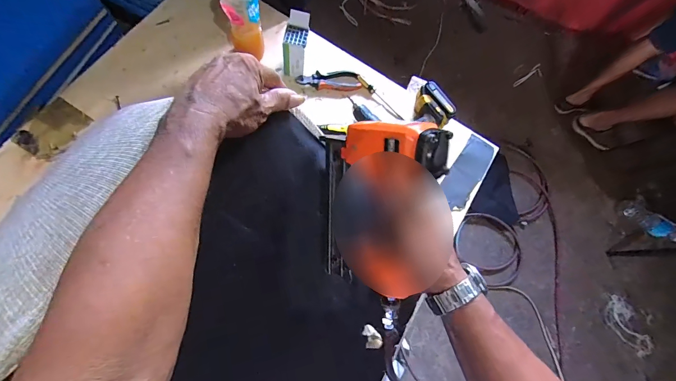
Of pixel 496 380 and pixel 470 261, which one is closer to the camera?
pixel 496 380

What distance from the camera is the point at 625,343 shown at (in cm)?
120.2

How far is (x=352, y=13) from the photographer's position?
151.3 cm

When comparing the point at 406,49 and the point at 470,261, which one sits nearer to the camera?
the point at 470,261

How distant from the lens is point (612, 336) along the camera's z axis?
1213mm

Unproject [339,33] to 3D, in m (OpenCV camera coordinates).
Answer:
(0.006, -0.697, 1.467)

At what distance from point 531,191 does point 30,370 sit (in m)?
1.533

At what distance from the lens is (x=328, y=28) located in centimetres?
146.2

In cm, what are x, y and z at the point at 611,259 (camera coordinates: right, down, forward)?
(107.9, 27.4, 130.0)

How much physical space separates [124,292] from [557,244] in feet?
4.889

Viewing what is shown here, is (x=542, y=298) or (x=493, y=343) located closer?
(x=493, y=343)

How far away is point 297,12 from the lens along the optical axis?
750mm

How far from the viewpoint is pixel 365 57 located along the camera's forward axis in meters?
1.487

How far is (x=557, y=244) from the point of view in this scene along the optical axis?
1296 millimetres

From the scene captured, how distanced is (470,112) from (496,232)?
0.564 m

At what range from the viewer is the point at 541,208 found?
131.2 centimetres

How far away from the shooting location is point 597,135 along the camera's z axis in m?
1.353

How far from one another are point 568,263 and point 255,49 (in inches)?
53.22

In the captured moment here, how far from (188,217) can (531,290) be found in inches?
53.19

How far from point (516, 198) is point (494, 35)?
75.3 cm

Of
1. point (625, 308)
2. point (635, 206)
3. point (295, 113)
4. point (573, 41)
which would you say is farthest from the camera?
point (573, 41)

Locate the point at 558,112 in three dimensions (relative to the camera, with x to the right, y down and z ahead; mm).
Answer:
(953, -338, 1420)

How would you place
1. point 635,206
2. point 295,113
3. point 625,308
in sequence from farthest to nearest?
point 635,206
point 625,308
point 295,113
